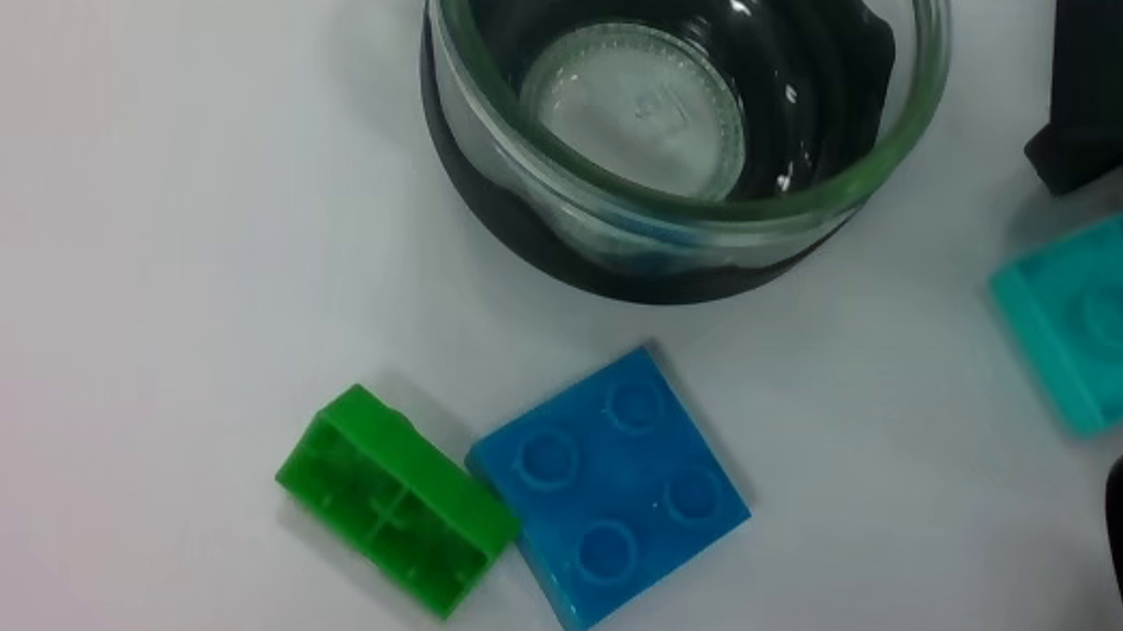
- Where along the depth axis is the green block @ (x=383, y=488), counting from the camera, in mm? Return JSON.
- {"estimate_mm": 183}
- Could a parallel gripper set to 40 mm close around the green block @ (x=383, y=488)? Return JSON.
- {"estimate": true}
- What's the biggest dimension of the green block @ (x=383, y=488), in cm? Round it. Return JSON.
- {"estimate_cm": 3}
